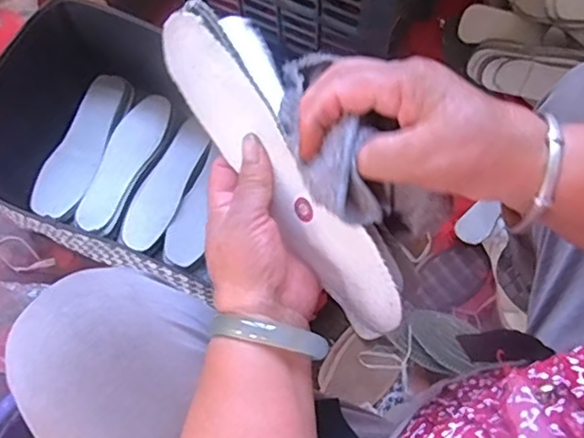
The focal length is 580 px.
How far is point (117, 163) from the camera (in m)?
0.834
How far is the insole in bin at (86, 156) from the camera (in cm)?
85.8
